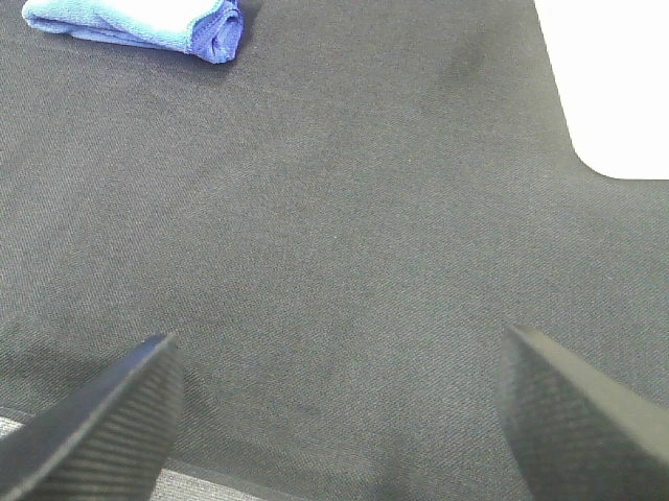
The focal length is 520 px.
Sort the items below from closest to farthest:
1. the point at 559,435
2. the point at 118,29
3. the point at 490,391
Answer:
the point at 559,435 → the point at 490,391 → the point at 118,29

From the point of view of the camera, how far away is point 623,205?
1.252ft

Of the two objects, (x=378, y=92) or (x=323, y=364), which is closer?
(x=323, y=364)

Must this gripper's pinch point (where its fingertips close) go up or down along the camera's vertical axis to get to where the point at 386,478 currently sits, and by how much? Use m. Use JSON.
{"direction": "down", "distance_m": 0.109}

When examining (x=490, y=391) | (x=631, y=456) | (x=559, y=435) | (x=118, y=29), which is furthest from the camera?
(x=118, y=29)

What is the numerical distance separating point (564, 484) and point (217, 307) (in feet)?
0.917

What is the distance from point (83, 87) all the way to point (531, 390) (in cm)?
43.4

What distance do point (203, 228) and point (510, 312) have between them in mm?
218

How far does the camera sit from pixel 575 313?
34.4 cm

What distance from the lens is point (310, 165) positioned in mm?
397

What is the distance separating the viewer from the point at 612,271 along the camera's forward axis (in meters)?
0.358

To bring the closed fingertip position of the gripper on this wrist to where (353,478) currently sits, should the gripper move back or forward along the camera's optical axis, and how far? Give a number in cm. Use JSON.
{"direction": "forward", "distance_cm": 17.8}

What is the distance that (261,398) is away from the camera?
320 mm

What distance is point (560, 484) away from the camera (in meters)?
0.093

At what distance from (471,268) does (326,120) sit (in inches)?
6.42

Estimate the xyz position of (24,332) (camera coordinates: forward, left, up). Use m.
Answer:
(0.337, 0.198, -0.064)

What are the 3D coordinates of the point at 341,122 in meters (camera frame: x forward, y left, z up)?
(0.416, -0.005, 0.088)

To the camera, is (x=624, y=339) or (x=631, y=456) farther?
(x=624, y=339)

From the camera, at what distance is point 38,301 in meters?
0.347

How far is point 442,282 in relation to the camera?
354 mm

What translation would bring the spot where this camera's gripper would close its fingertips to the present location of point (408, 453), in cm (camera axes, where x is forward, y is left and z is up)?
(18.5, -4.2, -9.7)

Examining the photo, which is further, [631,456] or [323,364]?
[323,364]

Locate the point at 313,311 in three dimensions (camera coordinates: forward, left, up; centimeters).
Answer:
(34.5, 1.4, -5.2)

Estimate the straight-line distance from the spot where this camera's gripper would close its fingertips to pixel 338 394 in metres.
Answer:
0.212

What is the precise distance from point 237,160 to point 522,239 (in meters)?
0.216

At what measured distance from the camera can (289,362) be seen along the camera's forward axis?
330mm

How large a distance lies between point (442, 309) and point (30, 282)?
0.275m
